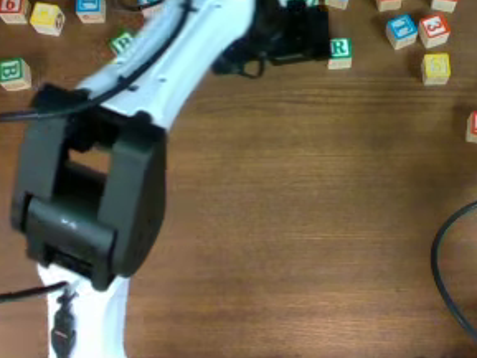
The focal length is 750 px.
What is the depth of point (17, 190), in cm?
51.5
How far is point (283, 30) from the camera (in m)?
0.787
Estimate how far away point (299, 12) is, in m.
0.816
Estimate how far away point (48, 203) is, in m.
0.518
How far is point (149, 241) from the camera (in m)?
0.557
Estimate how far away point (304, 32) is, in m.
0.808
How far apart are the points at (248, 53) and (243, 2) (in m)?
0.194
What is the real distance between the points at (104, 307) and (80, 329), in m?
0.026
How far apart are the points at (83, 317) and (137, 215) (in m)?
0.127
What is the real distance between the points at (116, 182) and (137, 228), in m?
0.045
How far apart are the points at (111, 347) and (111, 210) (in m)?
0.208
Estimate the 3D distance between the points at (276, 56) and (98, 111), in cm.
32.1
